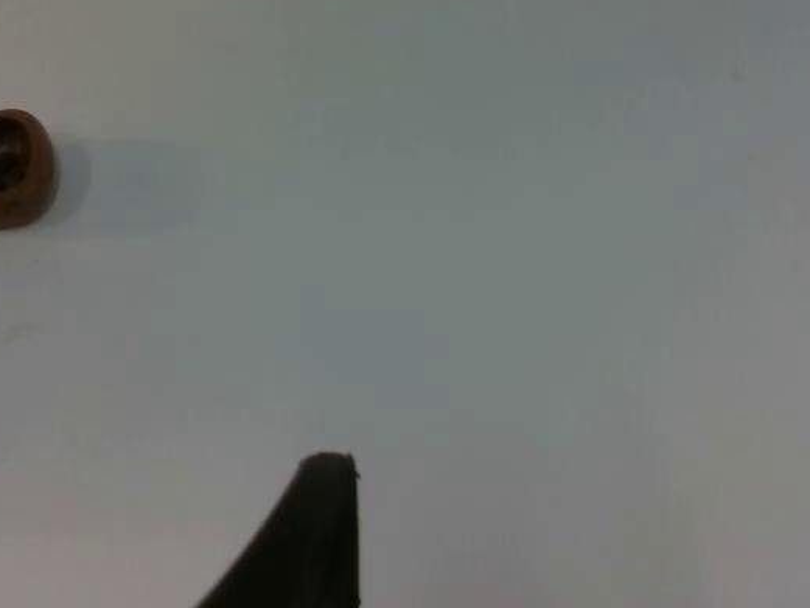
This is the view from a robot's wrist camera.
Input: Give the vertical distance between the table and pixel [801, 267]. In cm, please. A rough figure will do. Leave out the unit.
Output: 0
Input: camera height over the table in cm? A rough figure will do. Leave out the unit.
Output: 38
